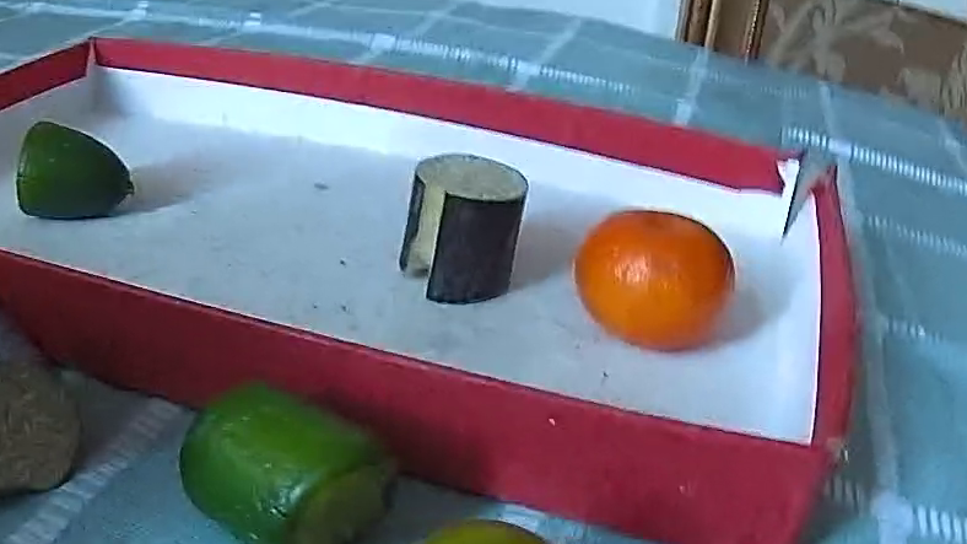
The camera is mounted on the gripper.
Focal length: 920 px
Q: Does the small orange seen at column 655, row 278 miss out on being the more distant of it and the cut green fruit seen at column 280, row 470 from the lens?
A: no
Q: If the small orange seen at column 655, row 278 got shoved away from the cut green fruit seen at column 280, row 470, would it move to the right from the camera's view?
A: yes
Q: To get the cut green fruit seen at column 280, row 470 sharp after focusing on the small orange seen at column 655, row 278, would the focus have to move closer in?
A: yes
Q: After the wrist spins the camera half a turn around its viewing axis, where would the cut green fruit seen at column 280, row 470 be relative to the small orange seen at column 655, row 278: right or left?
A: right
